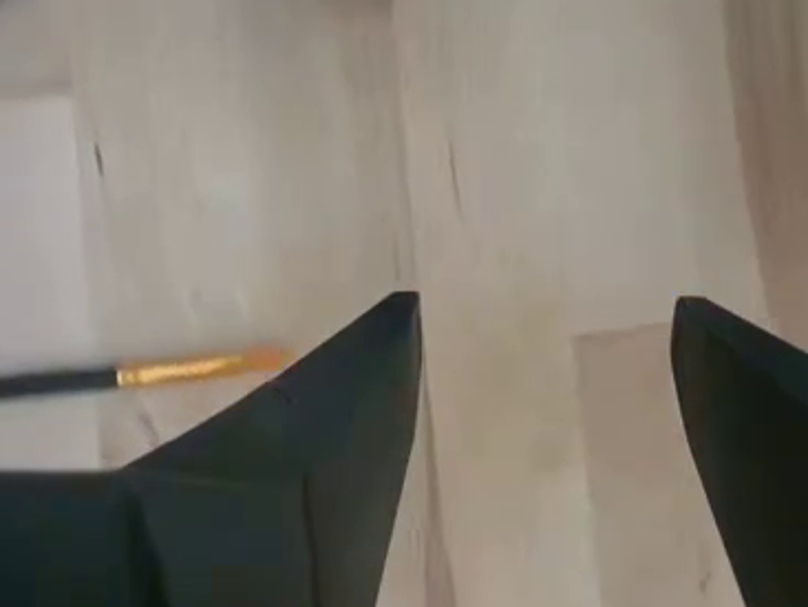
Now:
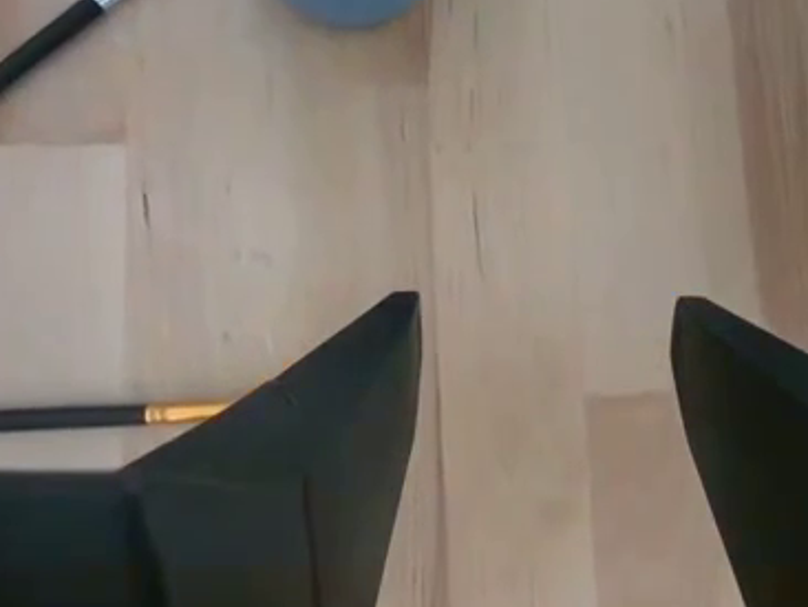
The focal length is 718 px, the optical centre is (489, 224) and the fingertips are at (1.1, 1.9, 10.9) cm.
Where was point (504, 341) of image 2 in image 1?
[487, 287]
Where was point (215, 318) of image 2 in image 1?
[181, 277]
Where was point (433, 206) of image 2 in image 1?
[405, 147]
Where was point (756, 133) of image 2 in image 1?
[744, 51]
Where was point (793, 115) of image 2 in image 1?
[783, 28]
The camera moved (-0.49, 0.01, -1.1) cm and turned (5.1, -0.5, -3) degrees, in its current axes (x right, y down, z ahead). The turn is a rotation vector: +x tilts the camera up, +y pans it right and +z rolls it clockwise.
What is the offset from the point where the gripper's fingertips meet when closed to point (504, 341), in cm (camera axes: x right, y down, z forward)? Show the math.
In image 1: (487, 287)
Lens distortion: small
Without the rotation = (487, 287) rotated by (-5.1, 0.5, 3) degrees = (488, 352)
Disparity in x = 488 - 504 = -16 px
Pixels from centre = 488 - 489 = -1 px
Depth = (focal length × move right - pixels from centre × move ahead) / disparity = (718 × (-0.49) - (-1) × (-1.1)) / (-16) = (-351.82 - 1.1) / (-16) = -352.92 / (-16) = 22.1 cm
Right of the camera = (x - centre x) × depth / focal length = (504 - 489) × 22.1 / 718 = 0.5 cm
Down from the camera = (y - centre y) × depth / focal length = (341 - 224) × 22.1 / 718 = 3.6 cm
From the fingertips = (right, down, depth) - fingertips = (0.5, 3.6, 22.1) - (1.1, 1.9, 10.9) = (-0.6, 1.7, 11.2) cm
Between the fingers? no
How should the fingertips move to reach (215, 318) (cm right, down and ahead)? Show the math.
In image 1: (181, 277)
Lens distortion: small
Without the rotation = (181, 277) rotated by (-5.1, 0.5, 3) degrees = (181, 325)
Disparity in x = 181 - 215 = -34 px
Pixels from centre = 181 - 489 = -308 px
Depth = (focal length × move right - pixels from centre × move ahead) / disparity = (718 × (-0.49) - (-308) × (-1.1)) / (-34) = (-351.82 - 338.8) / (-34) = -690.62 / (-34) = 20.3 cm
Right of the camera = (x - centre x) × depth / focal length = (215 - 489) × 20.3 / 718 = -7.7 cm
Down from the camera = (y - centre y) × depth / focal length = (318 - 224) × 20.3 / 718 = 2.7 cm
From the fingertips = (right, down, depth) - fingertips = (-7.7, 2.7, 20.3) - (1.1, 1.9, 10.9) = (-8.8, 0.8, 9.4) cm
Between the fingers? no
